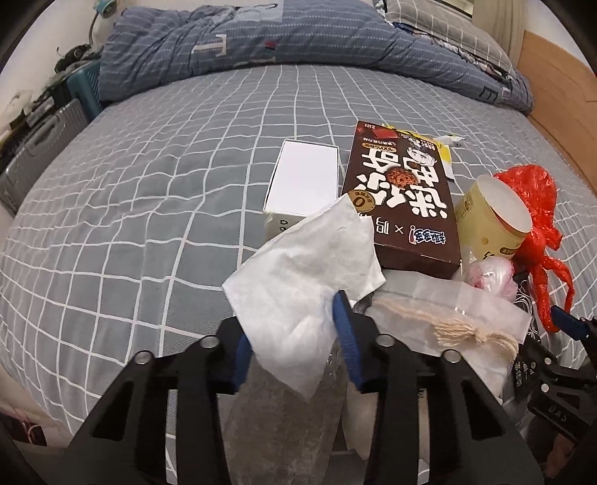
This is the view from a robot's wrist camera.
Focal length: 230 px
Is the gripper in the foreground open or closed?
The gripper is partly open, with a gap between its two fingertips.
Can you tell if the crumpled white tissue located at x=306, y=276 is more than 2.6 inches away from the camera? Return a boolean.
True
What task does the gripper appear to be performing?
Handling a white tissue on a bed
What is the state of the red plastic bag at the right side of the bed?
Crumpled and bunched up
